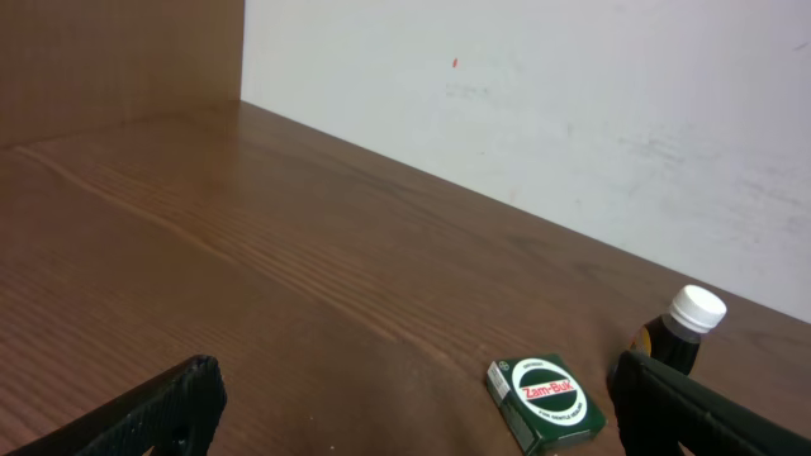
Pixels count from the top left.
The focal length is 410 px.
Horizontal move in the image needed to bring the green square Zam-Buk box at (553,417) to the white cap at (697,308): right.
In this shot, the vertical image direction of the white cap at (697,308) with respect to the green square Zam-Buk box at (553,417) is up.
